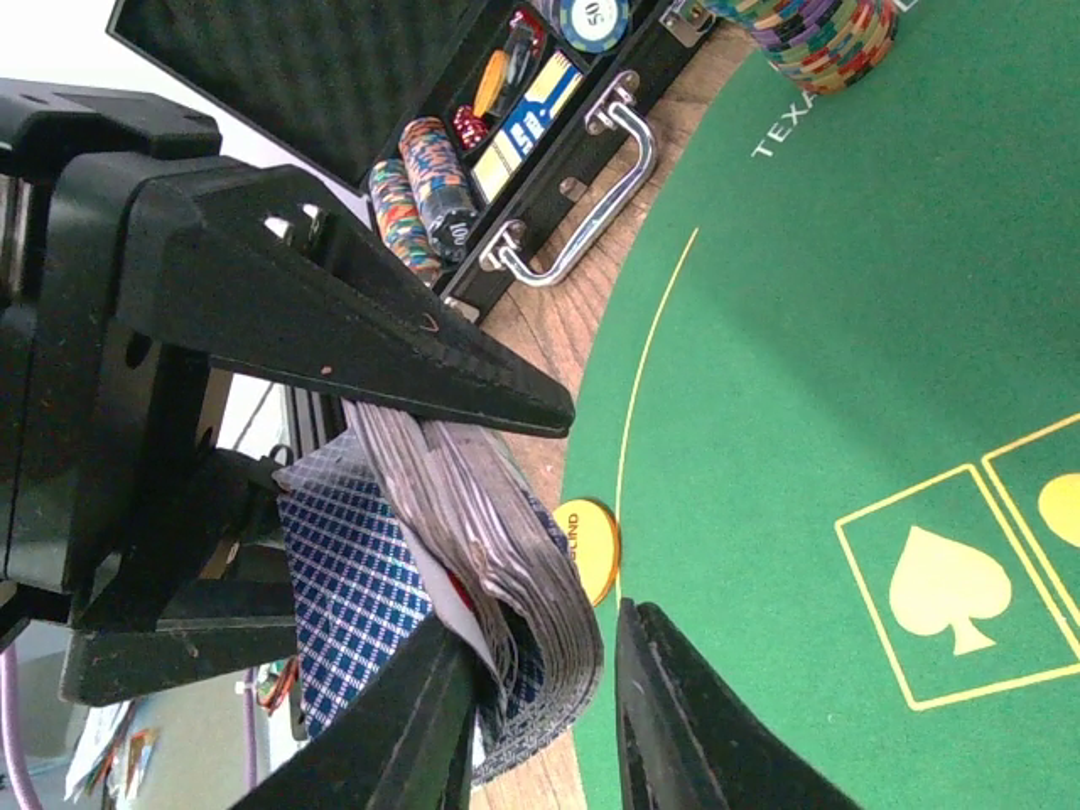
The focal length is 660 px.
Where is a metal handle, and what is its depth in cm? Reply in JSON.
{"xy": [611, 205], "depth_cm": 33.5}
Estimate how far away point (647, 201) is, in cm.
32.7
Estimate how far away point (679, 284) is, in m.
0.291
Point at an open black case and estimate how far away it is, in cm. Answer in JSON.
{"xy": [304, 51], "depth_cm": 48.8}
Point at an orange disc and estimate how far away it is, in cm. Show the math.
Position in the image: (593, 542)
Edges: (577, 500), (613, 586)
Span in the image = √((613 - 577)² + (586 - 500)²) = 93 px
True span ≈ 4.2 cm
Depth = focal length · true span / span in the image = 660 · 4.2 / 93 = 29.8 cm
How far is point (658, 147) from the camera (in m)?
0.332
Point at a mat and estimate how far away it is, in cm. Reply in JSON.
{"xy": [810, 306], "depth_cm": 23.7}
